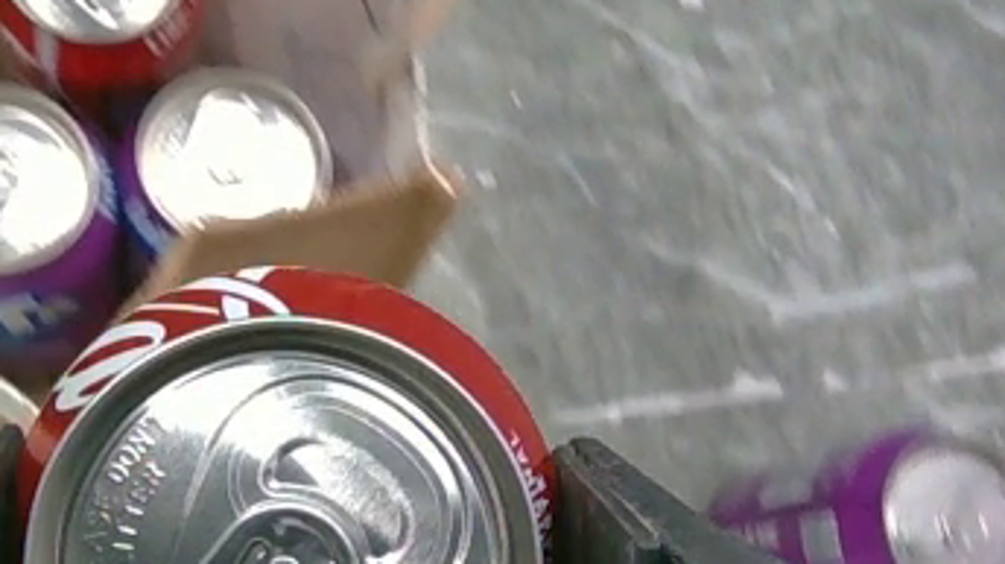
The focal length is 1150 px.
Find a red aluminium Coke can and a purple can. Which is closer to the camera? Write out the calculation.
Red aluminium Coke can: pixel (284, 483), depth ≈ 12.2 cm
Purple can: pixel (921, 521), depth ≈ 33.5 cm
Compare the depths: 12.2 < 33.5
Closer to the camera: red aluminium Coke can
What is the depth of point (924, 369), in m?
0.48
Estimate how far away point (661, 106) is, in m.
0.49
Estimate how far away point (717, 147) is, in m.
0.49
